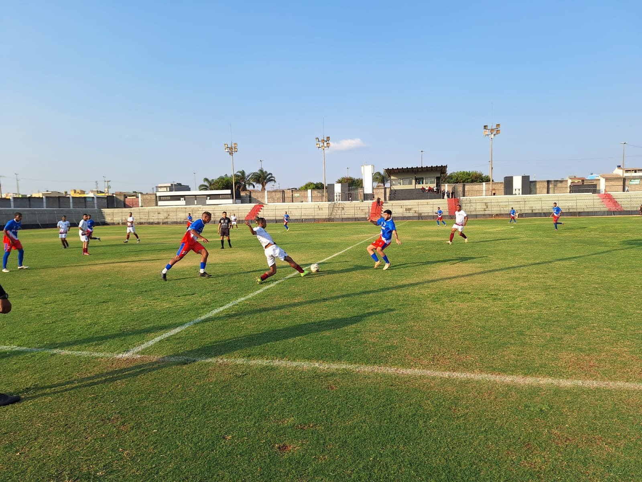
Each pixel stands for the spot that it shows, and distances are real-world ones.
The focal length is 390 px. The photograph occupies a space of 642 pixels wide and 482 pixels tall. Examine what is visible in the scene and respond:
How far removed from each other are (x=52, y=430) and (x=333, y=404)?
2.73 m

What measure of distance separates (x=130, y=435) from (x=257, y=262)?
11.3 metres

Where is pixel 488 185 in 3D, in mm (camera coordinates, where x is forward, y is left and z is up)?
(55781, -23977, 7954)

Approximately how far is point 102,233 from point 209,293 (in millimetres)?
34824

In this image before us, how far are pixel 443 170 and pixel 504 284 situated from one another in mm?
56402

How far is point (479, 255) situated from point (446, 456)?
42.7 feet

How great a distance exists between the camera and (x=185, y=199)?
237ft

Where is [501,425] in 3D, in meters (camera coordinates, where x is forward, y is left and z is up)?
(3.62, -1.67, -1.71)

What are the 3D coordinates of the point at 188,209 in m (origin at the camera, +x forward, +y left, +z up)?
(59.28, 20.11, 4.79)

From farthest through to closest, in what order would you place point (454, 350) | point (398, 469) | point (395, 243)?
point (395, 243) → point (454, 350) → point (398, 469)

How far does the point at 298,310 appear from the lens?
7777 mm

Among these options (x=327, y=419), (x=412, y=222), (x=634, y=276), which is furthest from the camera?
(x=412, y=222)

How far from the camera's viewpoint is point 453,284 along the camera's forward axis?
9.94 metres

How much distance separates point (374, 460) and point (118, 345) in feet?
15.0

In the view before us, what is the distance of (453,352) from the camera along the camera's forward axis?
17.9 feet

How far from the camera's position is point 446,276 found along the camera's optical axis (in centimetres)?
1102

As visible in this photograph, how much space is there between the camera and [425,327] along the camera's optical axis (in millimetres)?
6578

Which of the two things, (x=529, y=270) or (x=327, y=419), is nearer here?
(x=327, y=419)

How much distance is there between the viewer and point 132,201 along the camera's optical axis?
243 ft

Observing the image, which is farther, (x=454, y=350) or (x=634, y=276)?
(x=634, y=276)

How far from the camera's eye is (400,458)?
3184 millimetres

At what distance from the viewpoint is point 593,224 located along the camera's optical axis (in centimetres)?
3014

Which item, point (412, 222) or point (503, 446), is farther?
point (412, 222)
